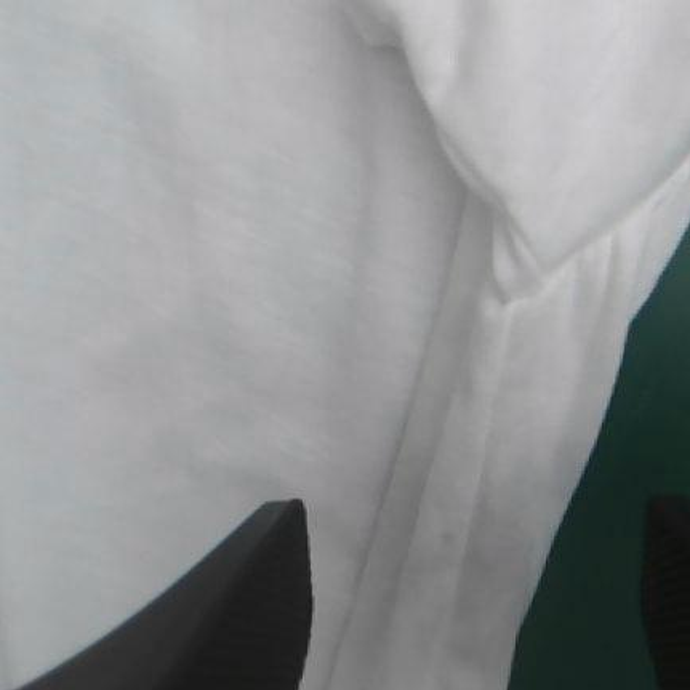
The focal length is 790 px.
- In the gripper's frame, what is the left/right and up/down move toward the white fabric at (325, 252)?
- I'd say 2.9cm left and 3.4cm up.
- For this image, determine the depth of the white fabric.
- The camera is 16.2cm from the white fabric.
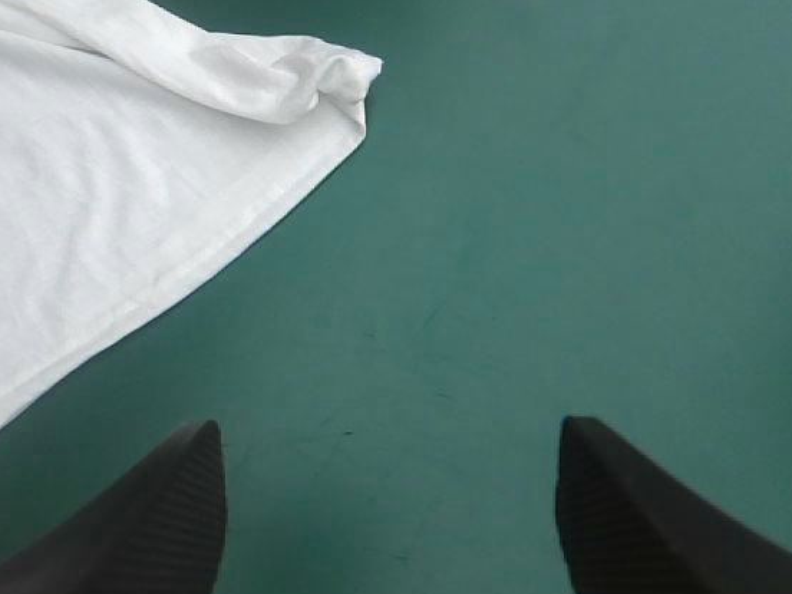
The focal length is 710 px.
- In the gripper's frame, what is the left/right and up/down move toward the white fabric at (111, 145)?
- I'd say 15.8cm left and 0.1cm up.
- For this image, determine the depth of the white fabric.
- The camera is 41.9cm from the white fabric.
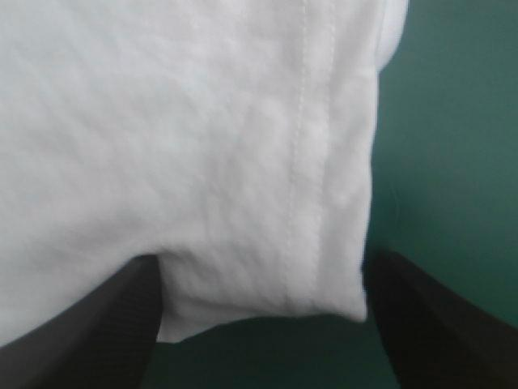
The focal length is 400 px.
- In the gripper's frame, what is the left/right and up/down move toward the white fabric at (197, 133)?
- I'd say 1.9cm left and 4.5cm up.
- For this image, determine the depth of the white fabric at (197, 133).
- The camera is 11.2cm from the white fabric at (197, 133).
